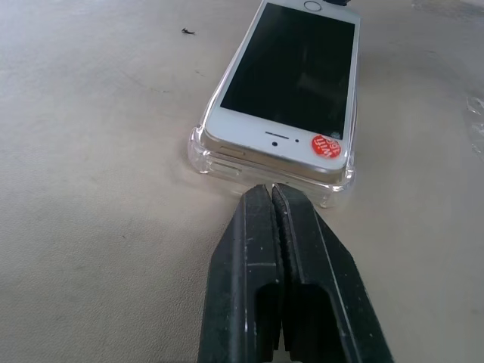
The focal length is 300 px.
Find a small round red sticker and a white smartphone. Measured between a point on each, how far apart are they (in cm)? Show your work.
Small round red sticker: pixel (327, 147), depth ≈ 11.3 cm
White smartphone: pixel (283, 103), depth ≈ 12.2 cm
Offset in the image plane ≈ 2.4 cm
Depth offset = 12.2 - 11.3 = 0.9 cm
Distance = √(offset in the image plane² + depth offset²) = √(2.4² + 0.9²) = 2.6 cm
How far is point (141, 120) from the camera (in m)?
0.122
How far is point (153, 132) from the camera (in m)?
0.119
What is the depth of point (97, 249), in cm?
9.0
